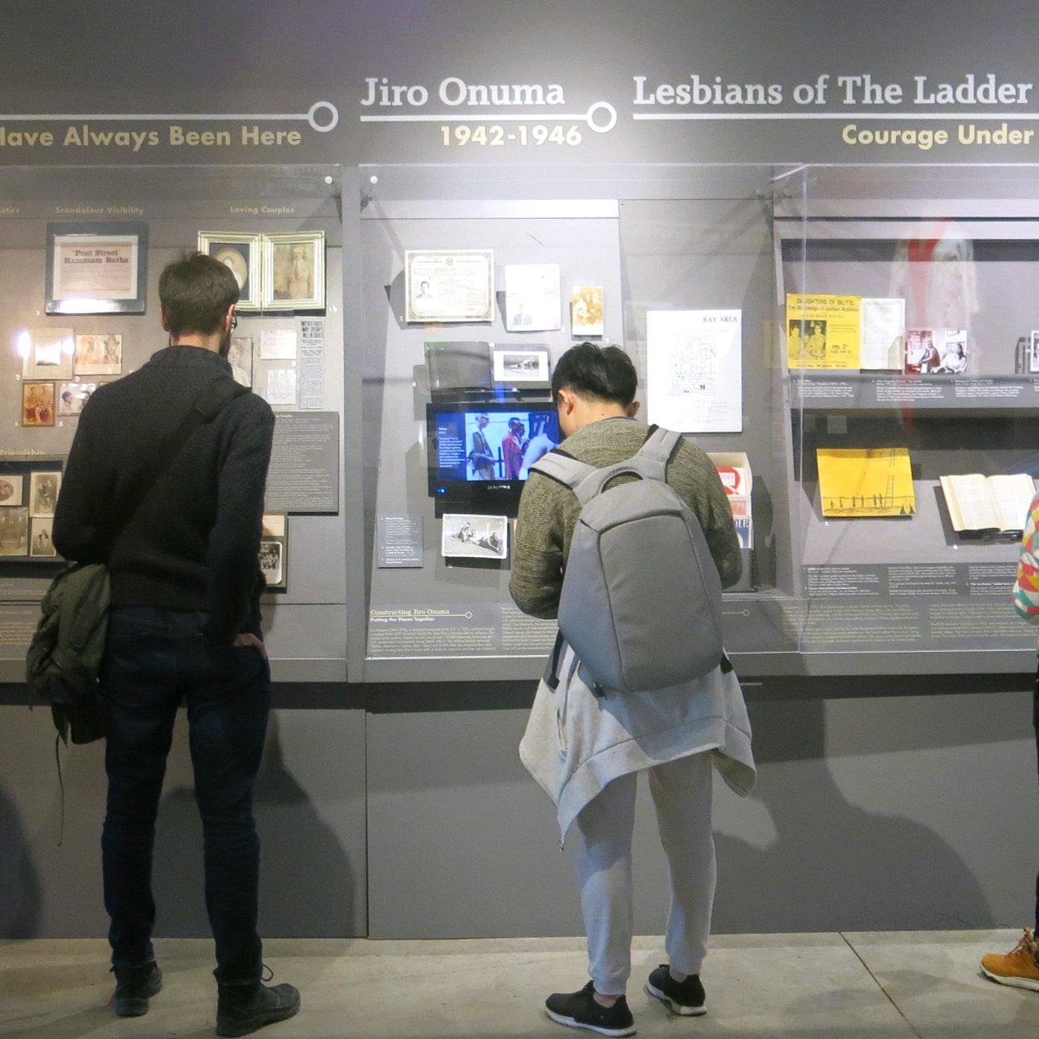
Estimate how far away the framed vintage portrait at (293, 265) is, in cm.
406.2
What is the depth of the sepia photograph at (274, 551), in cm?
400.0
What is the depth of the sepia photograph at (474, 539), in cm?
404.7
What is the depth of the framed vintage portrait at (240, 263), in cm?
406.2
